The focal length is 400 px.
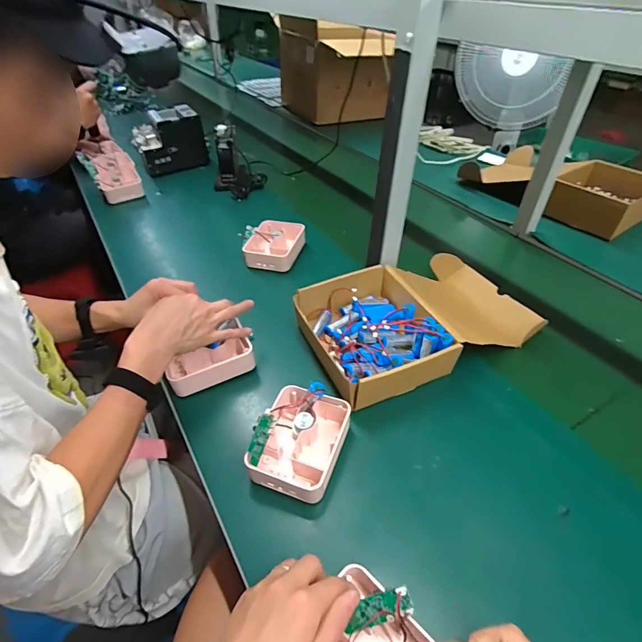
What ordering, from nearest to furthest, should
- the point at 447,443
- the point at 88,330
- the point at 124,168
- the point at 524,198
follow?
the point at 447,443 < the point at 88,330 < the point at 524,198 < the point at 124,168

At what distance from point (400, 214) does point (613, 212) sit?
1.810 feet

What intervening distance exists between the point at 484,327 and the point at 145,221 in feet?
2.810

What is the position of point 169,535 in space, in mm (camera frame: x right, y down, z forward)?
(-233, 330, 613)

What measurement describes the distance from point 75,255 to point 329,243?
0.813 metres

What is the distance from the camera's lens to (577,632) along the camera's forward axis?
1.290 ft

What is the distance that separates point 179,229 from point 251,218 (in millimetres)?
188

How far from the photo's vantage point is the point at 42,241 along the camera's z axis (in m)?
1.093

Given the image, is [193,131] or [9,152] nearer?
[9,152]

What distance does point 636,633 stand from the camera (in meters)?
0.384

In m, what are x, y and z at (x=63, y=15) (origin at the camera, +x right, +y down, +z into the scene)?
(-0.206, -0.245, 0.320)

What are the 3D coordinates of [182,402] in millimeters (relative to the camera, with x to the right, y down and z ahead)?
(-204, 119, 586)

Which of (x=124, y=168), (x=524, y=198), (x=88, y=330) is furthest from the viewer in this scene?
(x=124, y=168)

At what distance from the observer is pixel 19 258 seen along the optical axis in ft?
3.385

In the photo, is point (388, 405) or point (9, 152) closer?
point (9, 152)

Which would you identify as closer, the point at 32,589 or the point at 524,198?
the point at 32,589

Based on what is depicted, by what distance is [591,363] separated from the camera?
0.622 m

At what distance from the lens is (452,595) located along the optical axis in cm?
43.2

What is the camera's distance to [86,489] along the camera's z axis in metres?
0.409

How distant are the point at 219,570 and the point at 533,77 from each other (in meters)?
1.613

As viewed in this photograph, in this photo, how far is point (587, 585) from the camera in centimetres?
41.3

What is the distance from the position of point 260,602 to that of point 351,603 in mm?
77

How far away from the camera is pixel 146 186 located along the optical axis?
1.085 m
